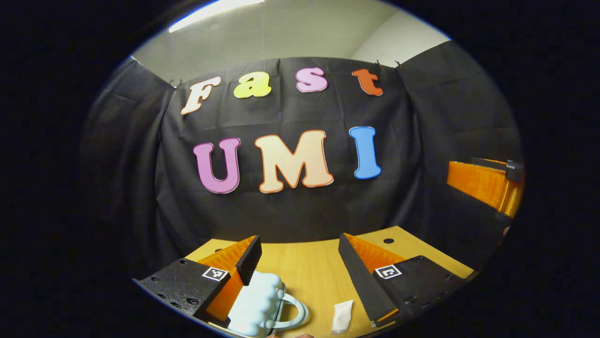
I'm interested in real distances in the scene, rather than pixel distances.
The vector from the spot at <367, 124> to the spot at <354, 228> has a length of 63.6cm.
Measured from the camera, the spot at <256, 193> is 69.9cm away.
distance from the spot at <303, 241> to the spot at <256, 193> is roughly 36.5cm
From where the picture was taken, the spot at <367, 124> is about 72.0cm away.
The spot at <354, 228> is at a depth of 70.0cm.
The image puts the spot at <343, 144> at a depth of 70.9cm.
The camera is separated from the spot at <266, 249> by 65.6cm.
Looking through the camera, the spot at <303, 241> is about 70.2cm away.
